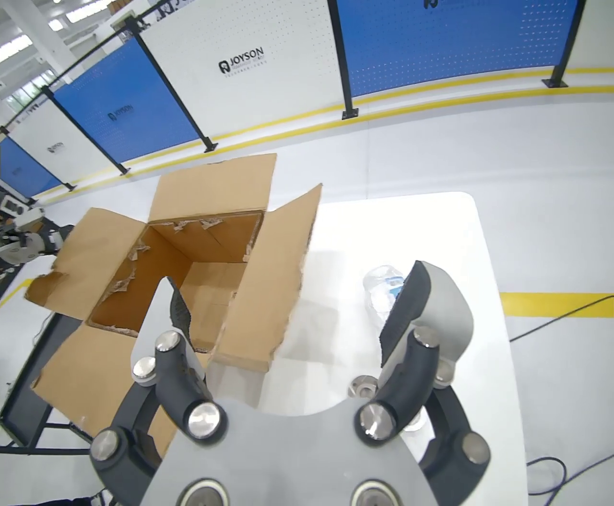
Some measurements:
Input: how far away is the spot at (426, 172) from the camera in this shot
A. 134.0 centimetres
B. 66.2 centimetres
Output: A. 134.0 centimetres
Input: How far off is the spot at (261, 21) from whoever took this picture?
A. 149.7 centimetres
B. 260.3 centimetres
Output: A. 149.7 centimetres
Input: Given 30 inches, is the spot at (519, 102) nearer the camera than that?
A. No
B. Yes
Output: A. No
